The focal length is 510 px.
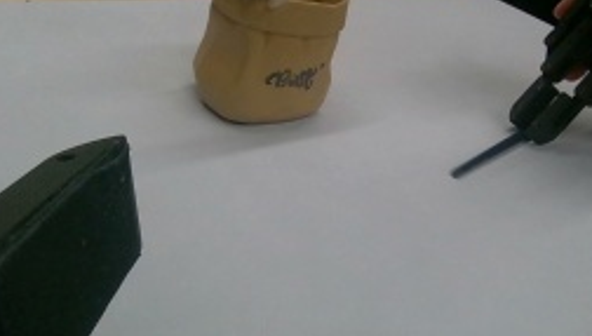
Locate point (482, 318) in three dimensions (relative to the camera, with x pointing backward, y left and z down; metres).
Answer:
(-0.218, -0.081, 0.065)

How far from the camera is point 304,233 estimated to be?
0.240 m

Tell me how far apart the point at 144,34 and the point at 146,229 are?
20.3 centimetres

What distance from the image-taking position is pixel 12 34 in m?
0.338

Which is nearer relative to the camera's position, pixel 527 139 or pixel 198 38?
pixel 527 139

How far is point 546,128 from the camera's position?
34.9 cm

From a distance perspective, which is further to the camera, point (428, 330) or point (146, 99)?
point (146, 99)

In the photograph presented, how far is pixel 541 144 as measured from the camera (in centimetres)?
35.6

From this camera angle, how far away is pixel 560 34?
1.167 ft

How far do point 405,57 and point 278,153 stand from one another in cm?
21.3

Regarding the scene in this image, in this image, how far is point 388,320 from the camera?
0.681ft

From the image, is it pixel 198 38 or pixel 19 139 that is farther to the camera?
pixel 198 38

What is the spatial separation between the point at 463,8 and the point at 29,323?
64.2 cm

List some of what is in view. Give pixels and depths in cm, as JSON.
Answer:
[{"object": "tan bag-shaped cup", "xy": [271, 43], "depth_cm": 27.4}, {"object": "thin dark paintbrush", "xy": [487, 153], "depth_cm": 33.3}]

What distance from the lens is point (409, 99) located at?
0.381 metres

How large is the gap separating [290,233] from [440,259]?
0.074 meters

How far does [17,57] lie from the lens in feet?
1.036

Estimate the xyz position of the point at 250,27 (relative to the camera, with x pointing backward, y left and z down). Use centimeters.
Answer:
(-26.9, 2.4, -7.5)
